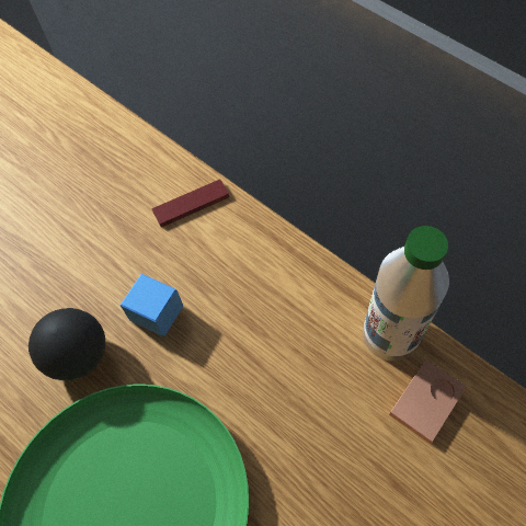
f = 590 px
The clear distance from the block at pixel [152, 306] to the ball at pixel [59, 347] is 2.4 centimetres.
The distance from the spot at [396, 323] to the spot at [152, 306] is 22.8 centimetres.
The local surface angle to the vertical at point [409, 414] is 90 deg.
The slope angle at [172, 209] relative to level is 0 deg.
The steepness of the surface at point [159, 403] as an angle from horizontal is 25 deg.
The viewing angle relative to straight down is 28 deg.
